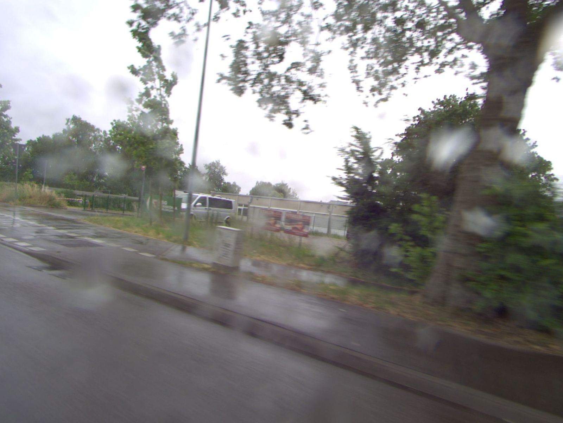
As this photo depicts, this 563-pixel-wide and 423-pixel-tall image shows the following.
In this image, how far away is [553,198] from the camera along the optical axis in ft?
16.7

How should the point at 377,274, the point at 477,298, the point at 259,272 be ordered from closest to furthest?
1. the point at 477,298
2. the point at 259,272
3. the point at 377,274

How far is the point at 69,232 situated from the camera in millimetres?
11635

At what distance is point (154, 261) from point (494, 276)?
23.8ft

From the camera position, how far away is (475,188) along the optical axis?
5728 mm

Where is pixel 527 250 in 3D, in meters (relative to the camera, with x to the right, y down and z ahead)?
(3.62, 0.54, 4.91)

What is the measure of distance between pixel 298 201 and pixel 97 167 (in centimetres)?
4747

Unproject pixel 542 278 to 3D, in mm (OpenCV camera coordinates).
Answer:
(3892, 952, 4948)

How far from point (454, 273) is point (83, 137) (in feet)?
265

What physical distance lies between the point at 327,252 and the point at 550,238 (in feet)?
34.6

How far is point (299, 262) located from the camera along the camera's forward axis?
37.7ft

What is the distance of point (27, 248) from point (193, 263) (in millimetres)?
3728

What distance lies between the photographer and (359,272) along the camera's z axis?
37.1ft

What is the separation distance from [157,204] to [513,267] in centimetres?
1688

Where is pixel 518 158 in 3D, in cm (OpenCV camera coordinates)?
(401, -87, 571)

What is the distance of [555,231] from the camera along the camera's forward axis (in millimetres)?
4881

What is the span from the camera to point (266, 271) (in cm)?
930

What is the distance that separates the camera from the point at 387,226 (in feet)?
36.9

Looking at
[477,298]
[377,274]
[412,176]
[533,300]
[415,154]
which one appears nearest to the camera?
[533,300]

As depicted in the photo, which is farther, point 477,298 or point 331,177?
point 331,177

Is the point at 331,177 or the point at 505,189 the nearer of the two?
the point at 505,189

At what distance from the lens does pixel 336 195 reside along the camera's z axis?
13062 millimetres
